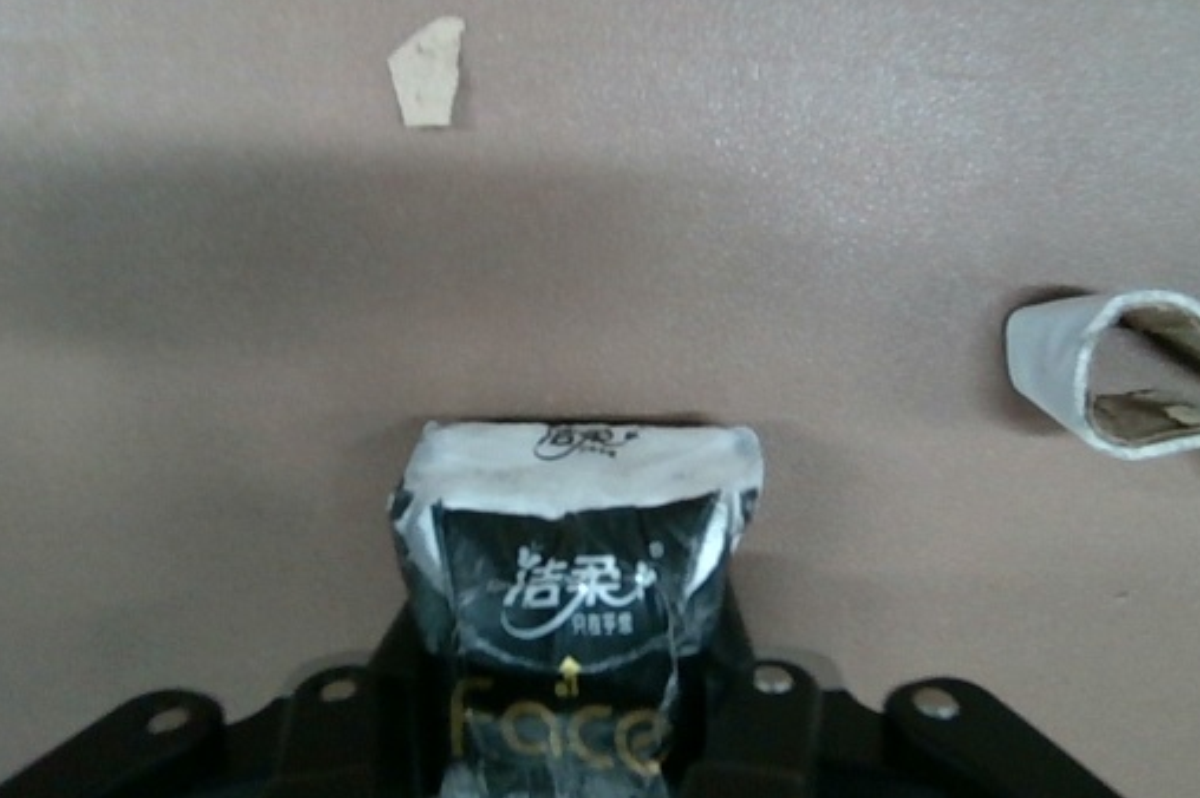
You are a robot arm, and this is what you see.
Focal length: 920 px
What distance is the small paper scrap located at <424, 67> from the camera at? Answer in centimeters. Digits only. 14.5
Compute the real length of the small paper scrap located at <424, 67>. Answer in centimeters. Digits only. 1.6
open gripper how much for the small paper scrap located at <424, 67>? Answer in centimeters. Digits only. 1.1
